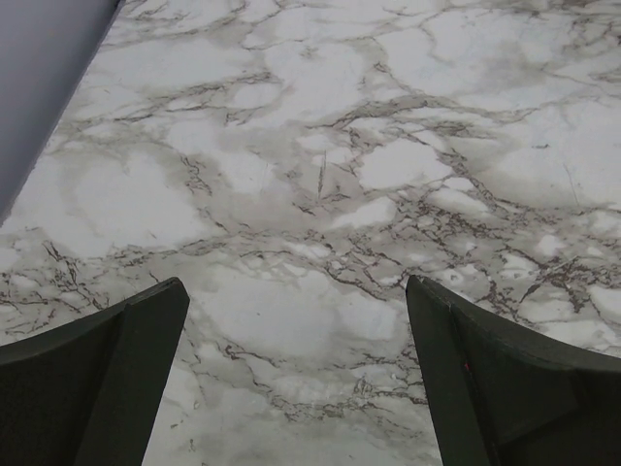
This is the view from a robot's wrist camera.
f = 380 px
which one closer to camera, the spot at (520, 104) or the spot at (558, 275)?
spot at (558, 275)

which one closer to camera, the spot at (189, 47) or the spot at (588, 110)?
spot at (588, 110)

which one closer to camera, the spot at (175, 246) or the spot at (125, 163)?
spot at (175, 246)

Please tell me the depth of the spot at (479, 334) as seen from the camera. (in m) Digits only.
0.087

